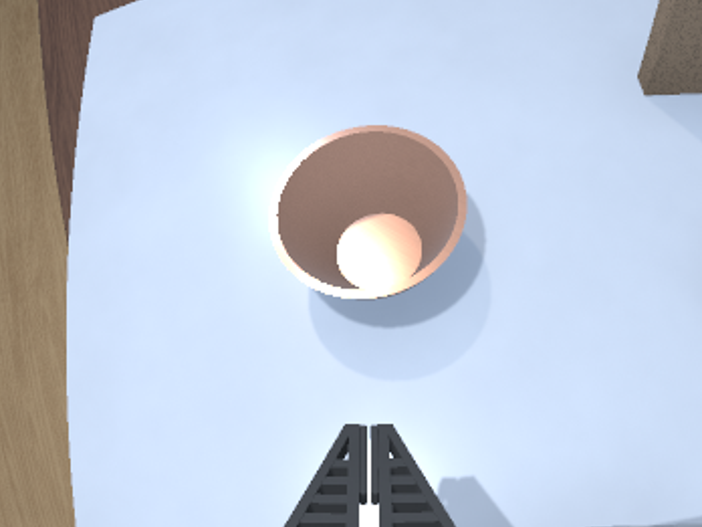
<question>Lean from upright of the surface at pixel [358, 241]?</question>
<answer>90°</answer>
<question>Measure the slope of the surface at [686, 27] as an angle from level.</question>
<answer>90°</answer>
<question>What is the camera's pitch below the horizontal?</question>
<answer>63°</answer>
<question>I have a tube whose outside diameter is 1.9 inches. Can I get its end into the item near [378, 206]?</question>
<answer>yes</answer>
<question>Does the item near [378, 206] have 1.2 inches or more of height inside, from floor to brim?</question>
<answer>yes</answer>
